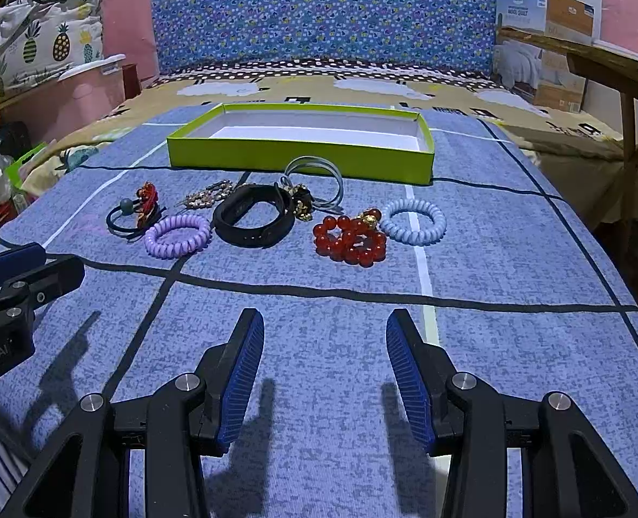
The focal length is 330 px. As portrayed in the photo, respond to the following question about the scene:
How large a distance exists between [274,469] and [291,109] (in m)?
0.42

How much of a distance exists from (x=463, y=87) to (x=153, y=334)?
1406 millimetres

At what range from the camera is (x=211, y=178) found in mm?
309

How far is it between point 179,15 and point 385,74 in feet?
3.38

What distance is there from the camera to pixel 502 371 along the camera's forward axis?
0.14 metres

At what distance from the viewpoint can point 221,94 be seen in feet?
2.99

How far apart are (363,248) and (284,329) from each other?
0.08 meters

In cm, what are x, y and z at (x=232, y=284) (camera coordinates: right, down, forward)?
(-5.2, 1.5, 19.5)

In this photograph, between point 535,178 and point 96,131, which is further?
point 96,131

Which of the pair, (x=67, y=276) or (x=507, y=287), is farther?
(x=507, y=287)

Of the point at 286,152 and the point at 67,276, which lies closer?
the point at 67,276

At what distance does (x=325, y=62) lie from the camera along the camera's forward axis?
131.6 cm

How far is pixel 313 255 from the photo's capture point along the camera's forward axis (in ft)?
0.71

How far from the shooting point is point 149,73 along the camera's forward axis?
1.33 metres

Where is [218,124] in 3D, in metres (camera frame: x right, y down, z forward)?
(-0.142, -0.187, 0.425)

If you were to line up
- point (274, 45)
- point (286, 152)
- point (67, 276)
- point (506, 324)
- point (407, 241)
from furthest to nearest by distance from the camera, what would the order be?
1. point (274, 45)
2. point (286, 152)
3. point (407, 241)
4. point (506, 324)
5. point (67, 276)

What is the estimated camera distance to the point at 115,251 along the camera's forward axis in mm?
216

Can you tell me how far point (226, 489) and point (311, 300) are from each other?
10.9cm

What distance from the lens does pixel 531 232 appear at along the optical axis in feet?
0.78

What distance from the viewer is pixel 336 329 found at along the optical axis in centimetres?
17.1

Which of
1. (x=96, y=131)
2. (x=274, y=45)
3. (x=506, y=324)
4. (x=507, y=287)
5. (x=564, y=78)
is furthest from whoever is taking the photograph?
(x=274, y=45)

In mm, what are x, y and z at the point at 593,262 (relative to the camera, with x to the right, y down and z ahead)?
(227, 8, 207)

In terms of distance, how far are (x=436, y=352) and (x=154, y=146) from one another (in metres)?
0.43
